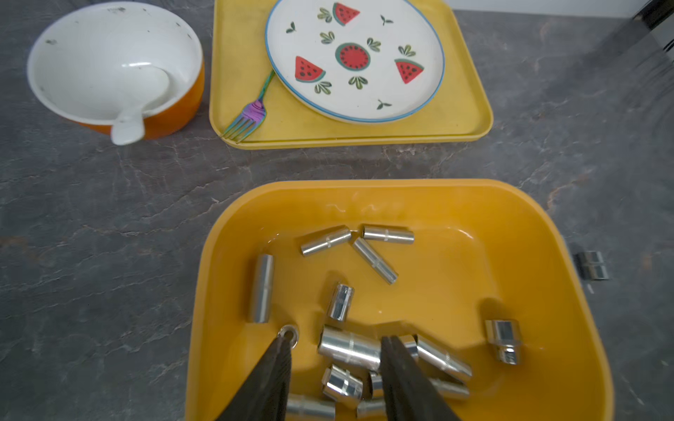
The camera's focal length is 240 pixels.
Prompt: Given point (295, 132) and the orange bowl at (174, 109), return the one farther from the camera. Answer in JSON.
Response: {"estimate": "point (295, 132)"}

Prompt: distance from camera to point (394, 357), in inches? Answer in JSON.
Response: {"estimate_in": 3.1}

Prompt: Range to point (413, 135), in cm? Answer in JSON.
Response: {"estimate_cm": 26.1}

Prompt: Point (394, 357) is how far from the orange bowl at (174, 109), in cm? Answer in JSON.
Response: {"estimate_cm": 21.2}

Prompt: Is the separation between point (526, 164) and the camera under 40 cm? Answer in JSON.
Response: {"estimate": true}

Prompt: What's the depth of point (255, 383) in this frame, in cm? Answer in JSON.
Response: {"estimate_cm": 6.8}

